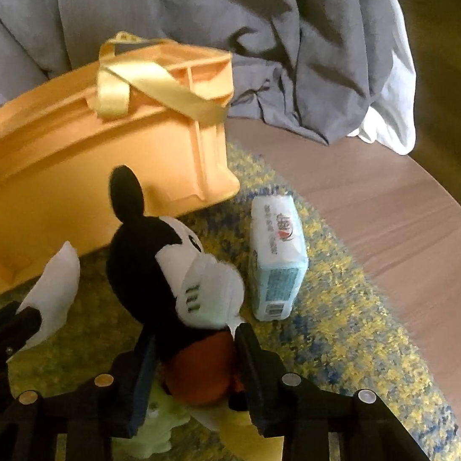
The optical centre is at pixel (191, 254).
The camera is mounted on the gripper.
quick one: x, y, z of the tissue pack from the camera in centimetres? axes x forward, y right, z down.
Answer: [12.4, 3.9, -0.2]
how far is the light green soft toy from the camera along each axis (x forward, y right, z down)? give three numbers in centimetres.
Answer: [11.9, -2.2, 9.1]
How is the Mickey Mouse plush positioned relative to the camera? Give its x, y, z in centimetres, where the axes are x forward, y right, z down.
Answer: [10.9, -1.2, -0.1]
